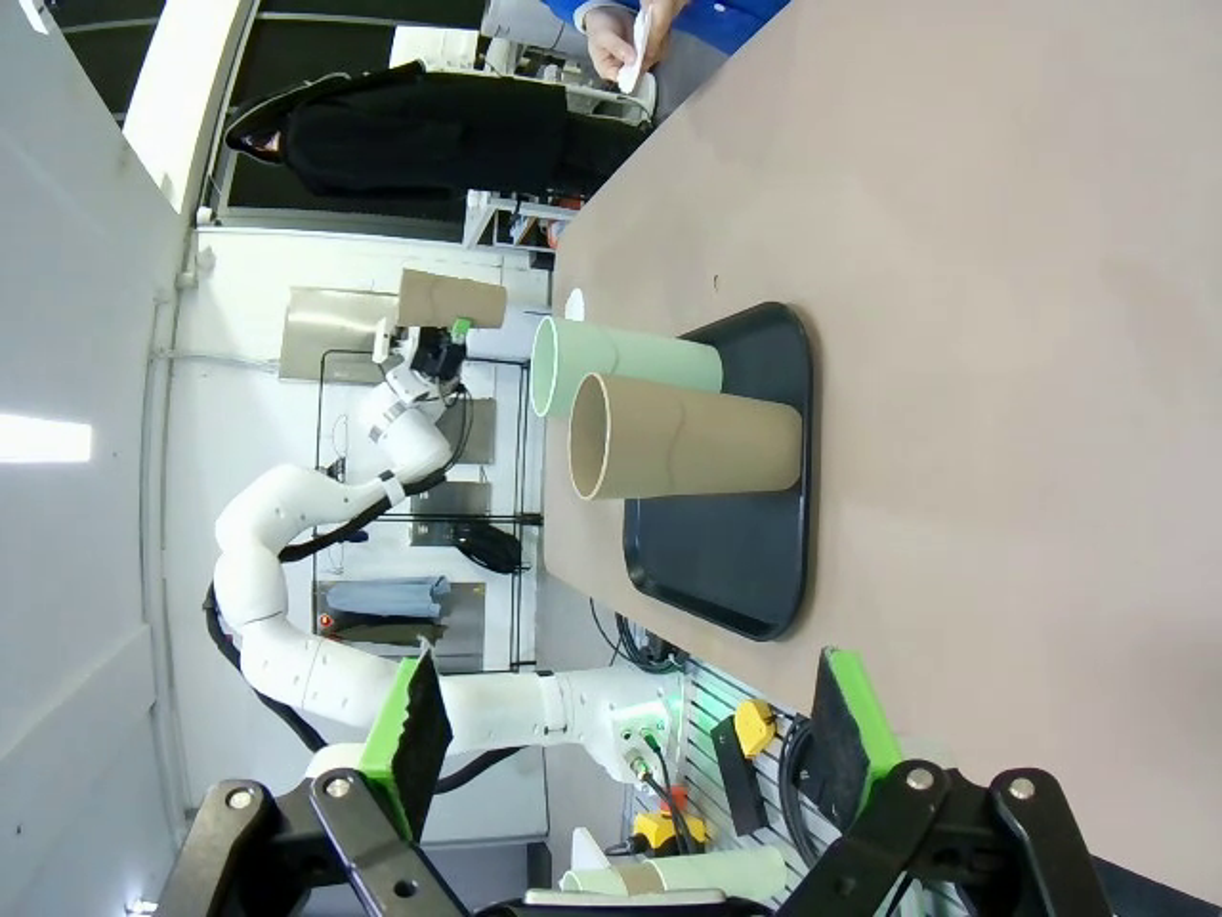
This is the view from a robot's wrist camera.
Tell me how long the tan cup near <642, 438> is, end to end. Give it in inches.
I'd put the tan cup near <642, 438> at 6.6 inches.
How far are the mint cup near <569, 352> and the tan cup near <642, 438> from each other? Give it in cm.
Just about 14.6 centimeters.
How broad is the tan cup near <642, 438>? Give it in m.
About 0.069 meters across.
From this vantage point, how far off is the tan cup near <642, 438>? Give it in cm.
43.1 centimeters from the camera.
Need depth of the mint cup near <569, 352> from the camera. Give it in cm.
54.4 centimeters from the camera.
